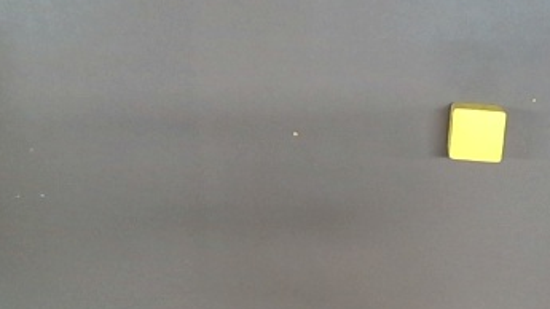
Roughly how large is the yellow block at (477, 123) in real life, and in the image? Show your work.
Physical span ≈ 5.3 cm
Opposite edges: (474, 159), (479, 104)
Apparent span = √((479 − 474)² + (159 − 104)²) = 55 px
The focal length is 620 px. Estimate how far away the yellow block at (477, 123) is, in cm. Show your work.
Depth = focal length × physical span / apparent span = 620 × 5.3 / 55 = 59.7 cm
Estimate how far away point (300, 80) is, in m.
0.644
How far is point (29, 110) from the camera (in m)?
0.701
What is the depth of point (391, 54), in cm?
62.4
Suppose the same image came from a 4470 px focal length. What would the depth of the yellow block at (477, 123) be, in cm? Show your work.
Depth = focal length × physical span / apparent span = 4470 × 5.3 / 55 = 430.7 cm
